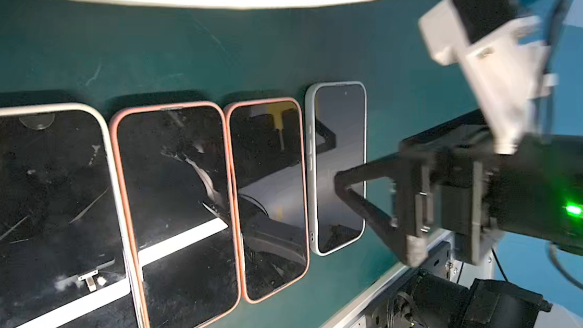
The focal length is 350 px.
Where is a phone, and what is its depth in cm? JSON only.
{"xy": [336, 100], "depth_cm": 32.1}
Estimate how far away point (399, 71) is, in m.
0.388
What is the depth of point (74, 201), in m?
0.190
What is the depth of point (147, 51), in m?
0.211
